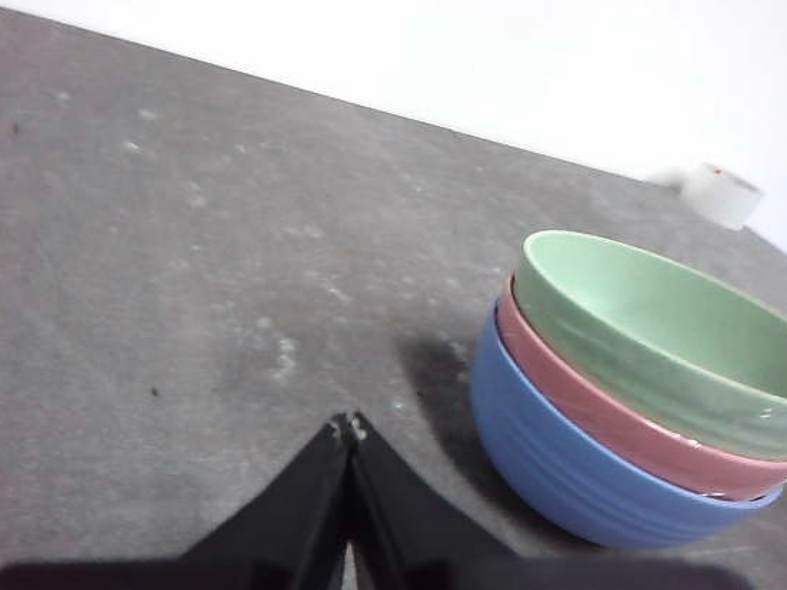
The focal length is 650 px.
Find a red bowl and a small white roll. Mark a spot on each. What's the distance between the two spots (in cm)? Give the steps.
Red bowl: at (609, 415), depth ~ 24.9 cm
Small white roll: at (723, 193), depth ~ 99.9 cm
Gap in the image plane ~ 52.0 cm
Depth gap = 99.9 - 24.9 = 75.0 cm
Distance = sqrt(gap in the image plane**2 + depth gap**2) = sqrt(52.0**2 + 75.0**2) = 91.3 cm
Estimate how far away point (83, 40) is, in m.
0.655
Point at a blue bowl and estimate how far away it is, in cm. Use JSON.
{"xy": [566, 453], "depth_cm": 26.4}
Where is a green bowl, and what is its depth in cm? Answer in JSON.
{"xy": [659, 325], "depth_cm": 36.0}
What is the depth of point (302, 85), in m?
0.802
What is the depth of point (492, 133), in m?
0.925
